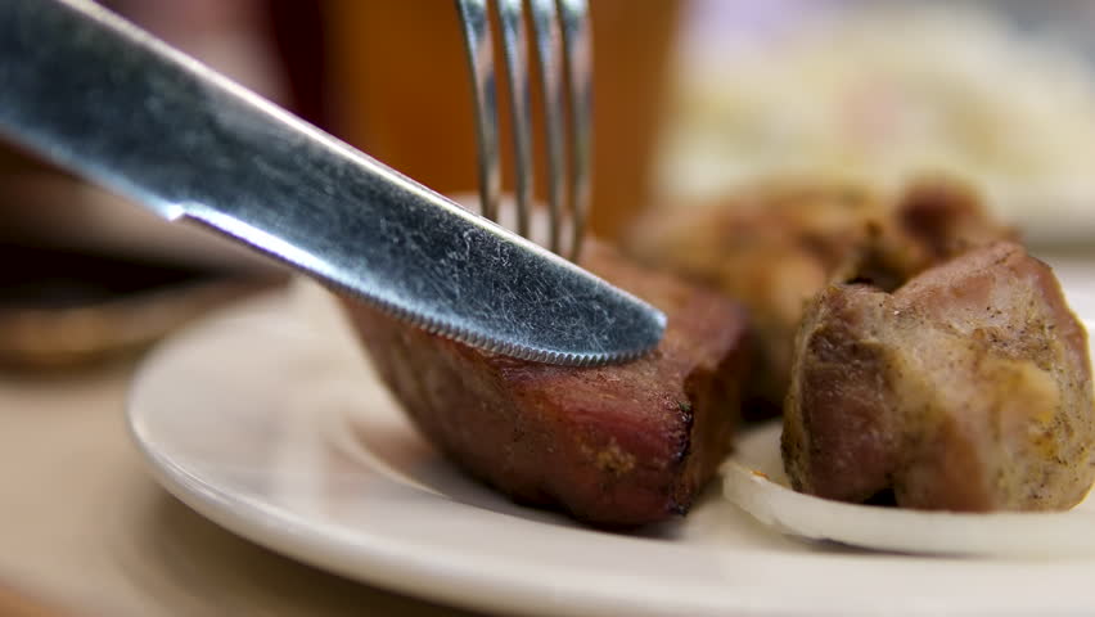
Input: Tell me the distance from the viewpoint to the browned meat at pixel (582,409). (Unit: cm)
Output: about 24.7 centimetres
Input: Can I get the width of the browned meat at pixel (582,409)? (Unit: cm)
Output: about 5.5 centimetres
